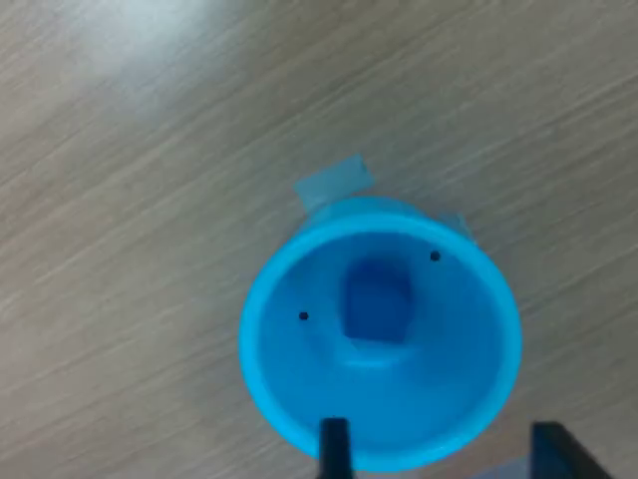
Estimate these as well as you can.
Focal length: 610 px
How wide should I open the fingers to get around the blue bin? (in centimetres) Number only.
9.9
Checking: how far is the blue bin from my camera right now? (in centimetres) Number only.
27.0
